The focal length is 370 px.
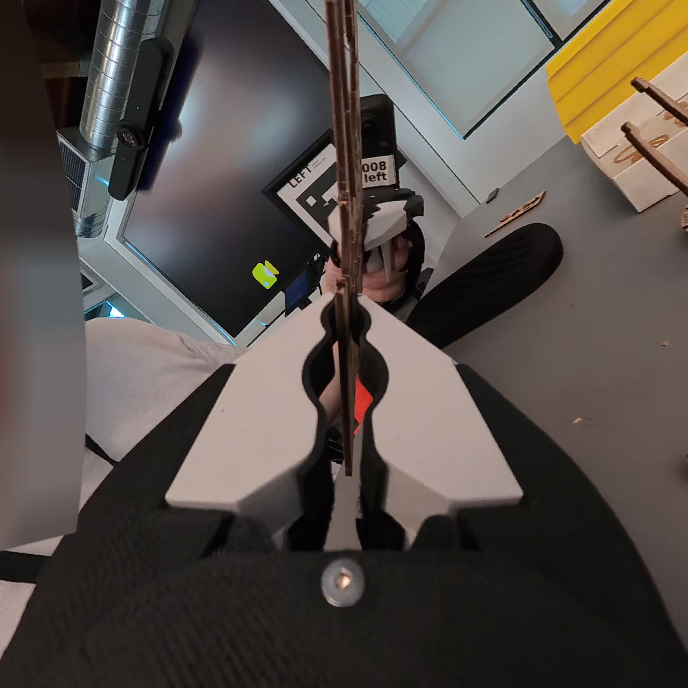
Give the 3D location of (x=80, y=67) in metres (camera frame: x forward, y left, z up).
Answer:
(2.685, 1.962, 2.079)

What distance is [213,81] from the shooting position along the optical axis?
4.886 feet

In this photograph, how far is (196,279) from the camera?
230.3 cm

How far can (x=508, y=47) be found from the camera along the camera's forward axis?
7.153 feet

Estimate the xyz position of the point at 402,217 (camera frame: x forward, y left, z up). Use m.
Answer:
(0.279, -0.045, 0.099)

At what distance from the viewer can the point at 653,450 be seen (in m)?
0.14

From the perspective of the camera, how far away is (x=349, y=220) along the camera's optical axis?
12.3cm

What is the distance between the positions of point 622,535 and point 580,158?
1.733ft

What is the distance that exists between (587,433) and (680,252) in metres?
0.12

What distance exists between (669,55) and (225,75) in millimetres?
1606

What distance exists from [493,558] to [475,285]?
0.33m

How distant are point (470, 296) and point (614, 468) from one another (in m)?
0.21

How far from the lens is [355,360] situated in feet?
0.46

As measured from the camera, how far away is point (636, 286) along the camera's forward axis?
21.1 cm

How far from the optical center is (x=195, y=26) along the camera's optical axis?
1.38 meters

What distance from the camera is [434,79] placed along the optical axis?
2440 mm

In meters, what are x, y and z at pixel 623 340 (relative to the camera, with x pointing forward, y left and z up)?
(0.191, -0.145, 0.003)

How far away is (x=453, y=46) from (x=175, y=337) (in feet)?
9.29
